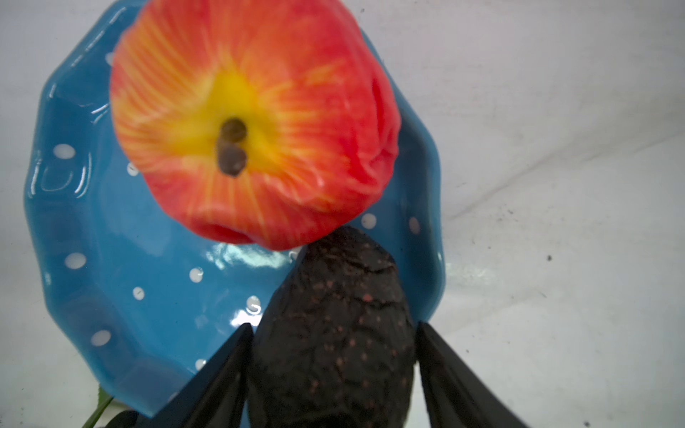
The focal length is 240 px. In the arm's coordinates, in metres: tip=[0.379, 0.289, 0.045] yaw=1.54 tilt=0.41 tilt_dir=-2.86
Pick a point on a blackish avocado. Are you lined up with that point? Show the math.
Blackish avocado: at (331, 364)
Going straight down, the gripper lands at: (336, 341)
Gap right in the image ≈ 0.003 m
Gap up in the image ≈ 0.014 m (as if seen from straight overhead; perspective puts the point's pixel below the landing spot)
Image right, in the arm's axes = (cos(yaw), sin(yaw)) = (cos(1.54), sin(1.54)) = (0.031, 1.000)
Image up, in the arm's axes = (-sin(yaw), cos(yaw)) = (-1.000, 0.031)
Move = gap right * image right + gap up * image up = 0.003 * (0.031, 1.000) + 0.014 * (-1.000, 0.031) = (-0.014, 0.003) m
Goal = tip + move = (0.379, 0.289) + (-0.014, 0.003) = (0.365, 0.292) m
Length of the move = sqrt((-0.014)^2 + 0.003^2) = 0.014 m
Lined up (within 0.02 m)? 0.014 < 0.02, so yes
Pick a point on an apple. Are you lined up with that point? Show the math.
Apple: at (255, 115)
Going straight down, the gripper lands at: (336, 341)
Gap right in the image ≈ -0.009 m
Gap up in the image ≈ 0.070 m
Image right, in the arm's axes = (cos(yaw), sin(yaw)) = (cos(1.54), sin(1.54)) = (0.031, 1.000)
Image up, in the arm's axes = (-sin(yaw), cos(yaw)) = (-1.000, 0.031)
Move = gap right * image right + gap up * image up = -0.009 * (0.031, 1.000) + 0.070 * (-1.000, 0.031) = (-0.070, -0.007) m
Goal = tip + move = (0.379, 0.289) + (-0.070, -0.007) = (0.309, 0.282) m
Length of the move = sqrt((-0.070)^2 + (-0.007)^2) = 0.070 m
Lined up (within 0.02 m)? 0.070 >= 0.02, so no
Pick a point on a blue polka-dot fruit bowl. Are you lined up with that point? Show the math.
Blue polka-dot fruit bowl: at (151, 291)
Going straight down, the gripper lands at: (336, 341)
Gap right in the image ≈ -0.102 m
Gap up in the image ≈ 0.005 m
Image right, in the arm's axes = (cos(yaw), sin(yaw)) = (cos(1.54), sin(1.54)) = (0.031, 1.000)
Image up, in the arm's axes = (-sin(yaw), cos(yaw)) = (-1.000, 0.031)
Move = gap right * image right + gap up * image up = -0.102 * (0.031, 1.000) + 0.005 * (-1.000, 0.031) = (-0.008, -0.102) m
Goal = tip + move = (0.379, 0.289) + (-0.008, -0.102) = (0.371, 0.187) m
Length of the move = sqrt((-0.008)^2 + (-0.102)^2) = 0.102 m
Lined up (within 0.02 m)? 0.102 >= 0.02, so no
